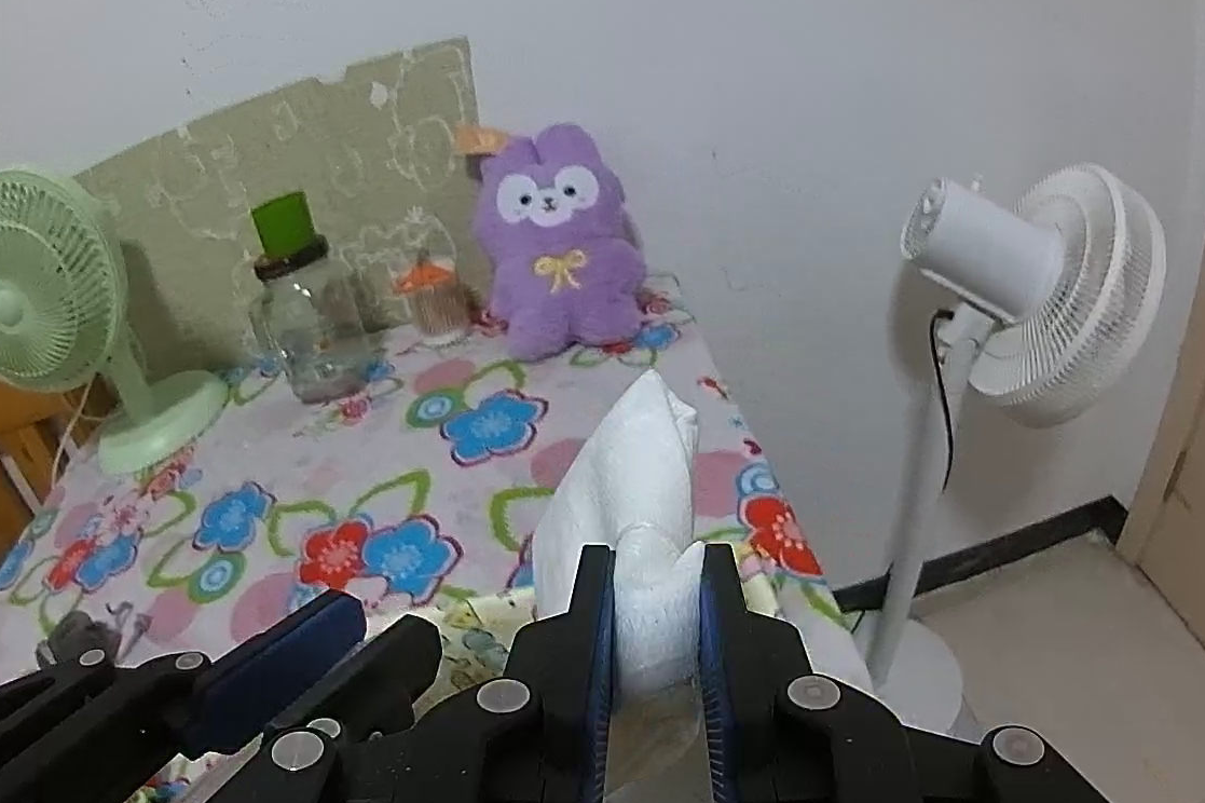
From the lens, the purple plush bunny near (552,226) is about 21.6 in away.
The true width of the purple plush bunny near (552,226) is 5.0 in.
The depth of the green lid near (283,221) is 19.1 in.
